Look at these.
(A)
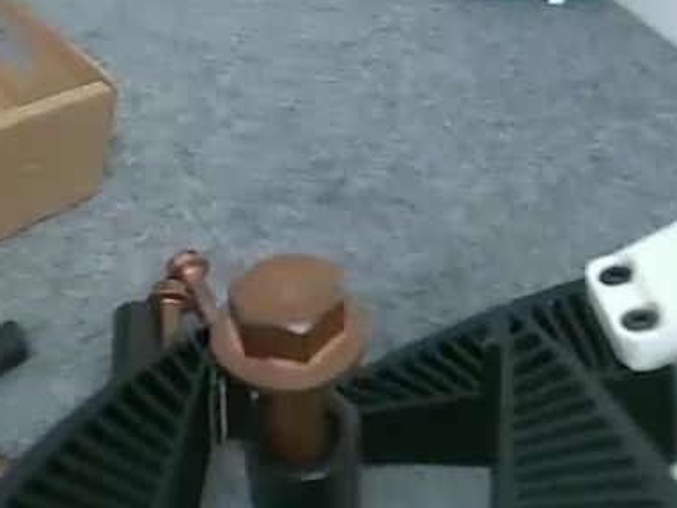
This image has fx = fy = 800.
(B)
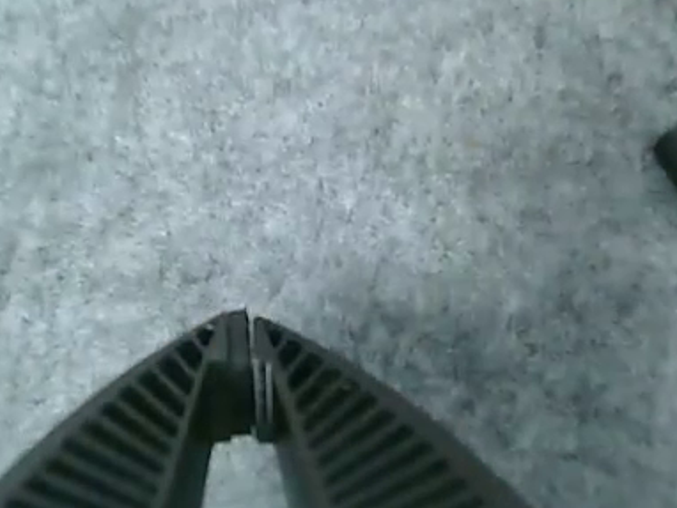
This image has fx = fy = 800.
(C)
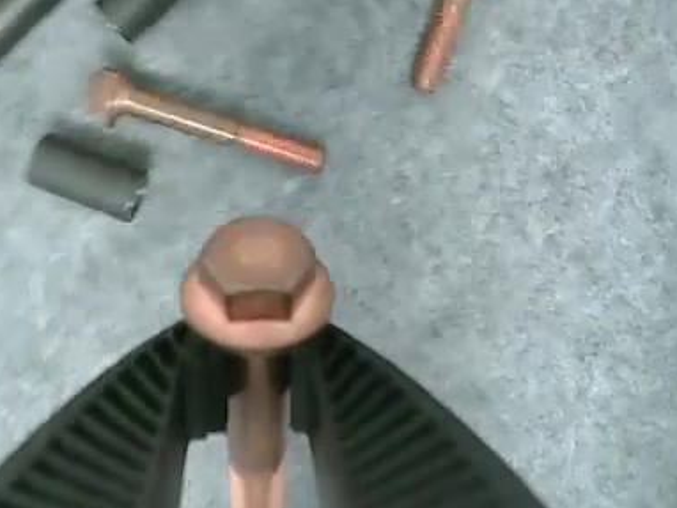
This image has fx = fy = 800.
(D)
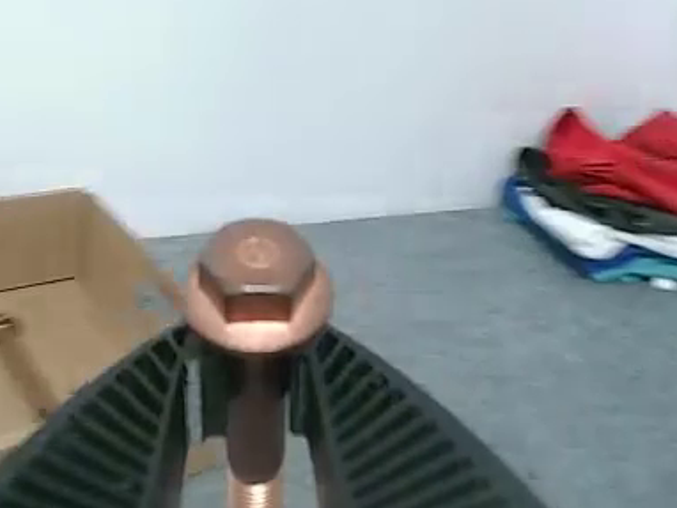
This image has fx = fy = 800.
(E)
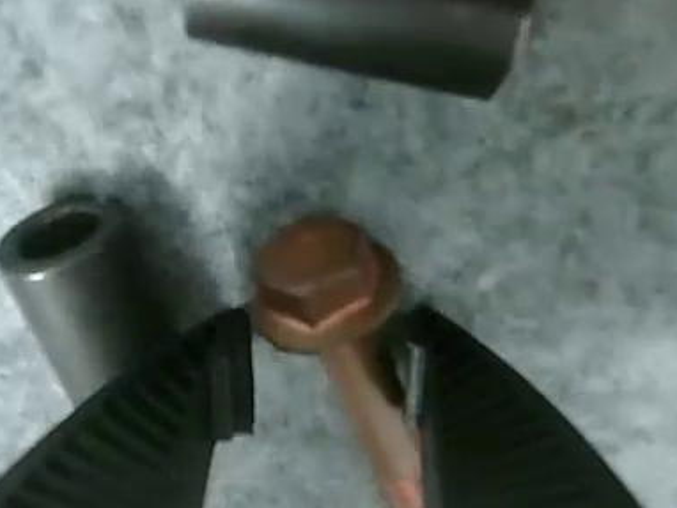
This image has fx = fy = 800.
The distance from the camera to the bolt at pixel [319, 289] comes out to 10 cm.
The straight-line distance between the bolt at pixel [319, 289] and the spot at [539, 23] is 4 cm.
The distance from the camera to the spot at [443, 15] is 8 cm.
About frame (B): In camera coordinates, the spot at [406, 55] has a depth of 19 cm.
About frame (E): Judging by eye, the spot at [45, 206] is 11 cm from the camera.
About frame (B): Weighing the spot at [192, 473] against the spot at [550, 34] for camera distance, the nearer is the spot at [192, 473].
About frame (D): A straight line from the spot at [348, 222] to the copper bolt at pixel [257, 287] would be 58 cm long.
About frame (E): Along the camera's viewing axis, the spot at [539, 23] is 10 cm out.
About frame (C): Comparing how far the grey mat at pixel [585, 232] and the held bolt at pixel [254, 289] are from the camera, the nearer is the held bolt.
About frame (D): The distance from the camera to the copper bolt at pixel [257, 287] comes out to 11 cm.
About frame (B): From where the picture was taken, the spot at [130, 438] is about 10 cm away.
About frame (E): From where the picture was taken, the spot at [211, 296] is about 12 cm away.
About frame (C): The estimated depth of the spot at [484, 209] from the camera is 26 cm.
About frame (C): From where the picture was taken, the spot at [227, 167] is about 26 cm away.
